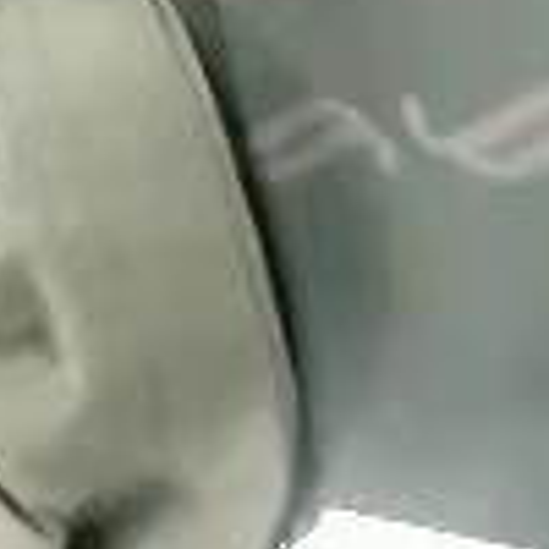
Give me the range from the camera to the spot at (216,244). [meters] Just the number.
0.180
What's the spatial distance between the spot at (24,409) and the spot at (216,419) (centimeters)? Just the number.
3.0
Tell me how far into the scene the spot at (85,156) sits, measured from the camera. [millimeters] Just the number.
177
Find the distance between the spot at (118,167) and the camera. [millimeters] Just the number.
177
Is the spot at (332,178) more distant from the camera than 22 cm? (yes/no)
no
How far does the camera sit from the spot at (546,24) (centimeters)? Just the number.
14.1
